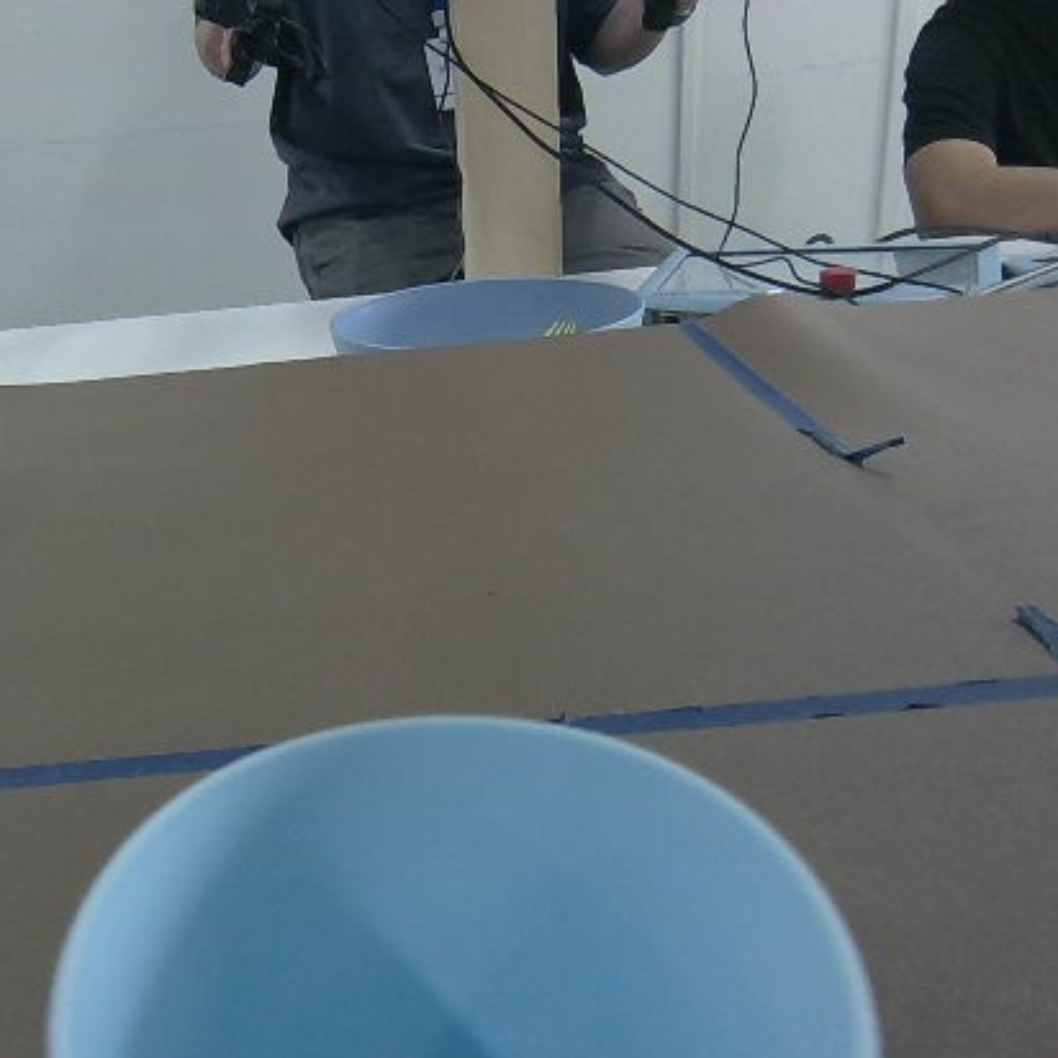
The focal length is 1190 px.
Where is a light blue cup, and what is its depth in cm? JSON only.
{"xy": [419, 974], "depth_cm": 17.5}
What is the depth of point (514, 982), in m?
0.173
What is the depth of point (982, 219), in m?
1.313
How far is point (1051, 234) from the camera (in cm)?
126.0
